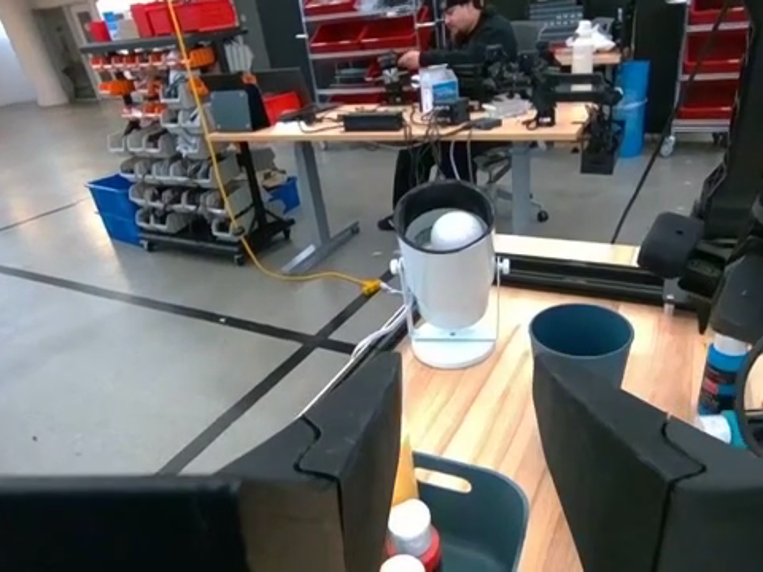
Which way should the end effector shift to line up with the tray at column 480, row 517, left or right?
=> Right.
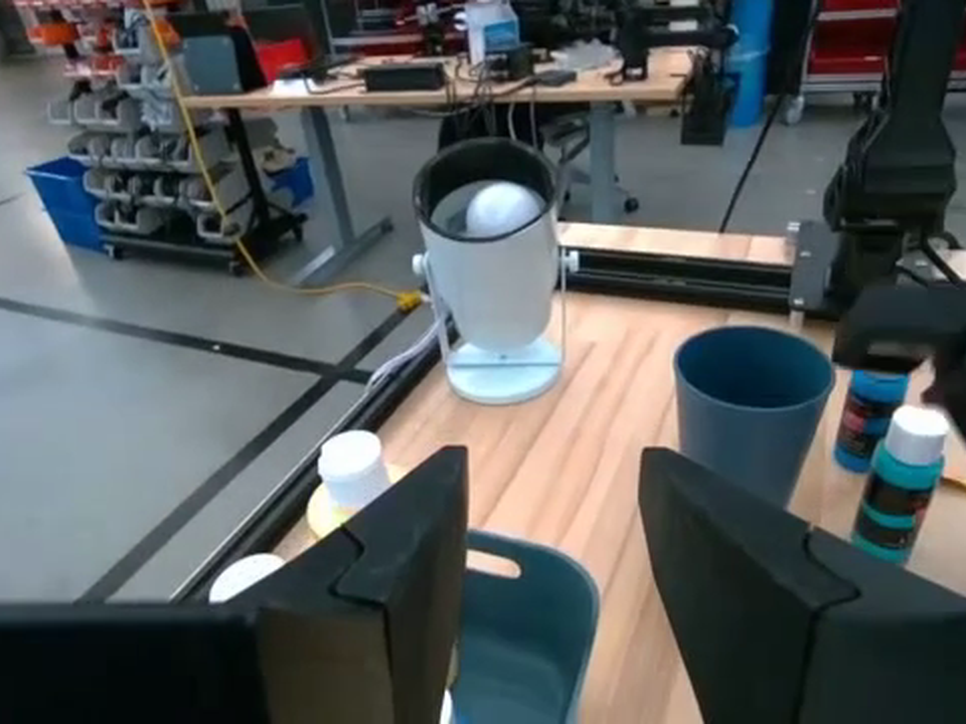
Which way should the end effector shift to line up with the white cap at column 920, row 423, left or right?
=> Right.
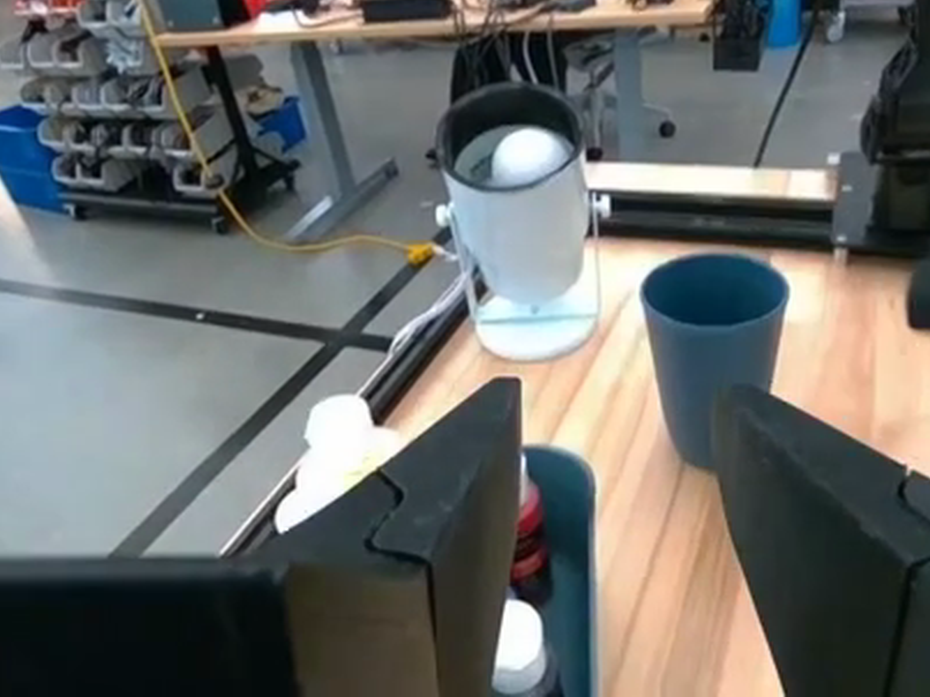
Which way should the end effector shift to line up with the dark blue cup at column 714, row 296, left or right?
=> Right.
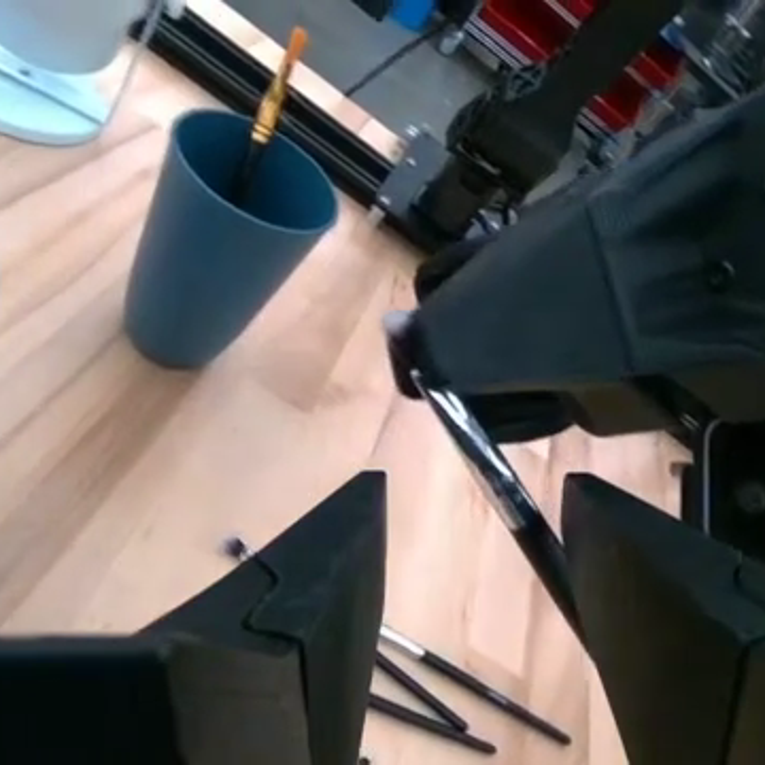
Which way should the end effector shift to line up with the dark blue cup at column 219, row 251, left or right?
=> Left.
